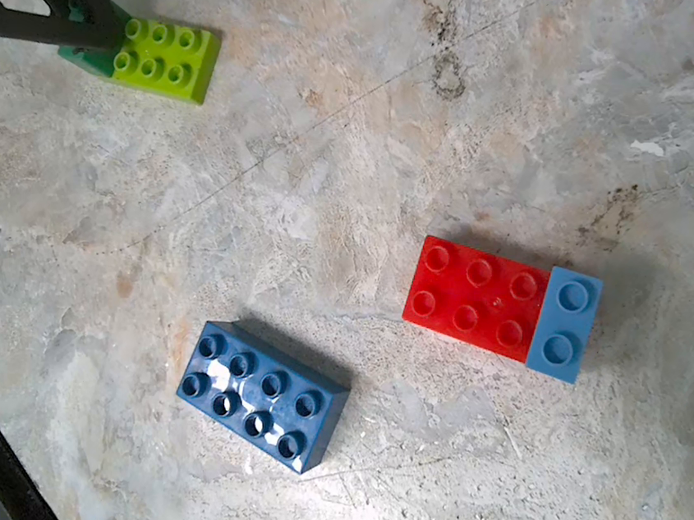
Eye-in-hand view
Counting pixel columns from the left edge, does the red brick located at column 475, row 296 come before the middle column?
Options: yes | no

no

Pulling a blind down over this picture from the top, which disappears first: the dark-blue brick located at column 260, row 398 or the red brick located at column 475, row 296?
Options: the red brick | the dark-blue brick

the red brick

Does nudging the red brick located at column 475, row 296 toward the left edge of the picture mean closing in on the dark-blue brick located at column 260, row 398 sideways?
Options: no | yes

yes

After rotating the image 360 degrees, does the dark-blue brick located at column 260, row 398 appear to the left of the tiny light-blue brick located at column 564, row 323?
Options: no | yes

yes

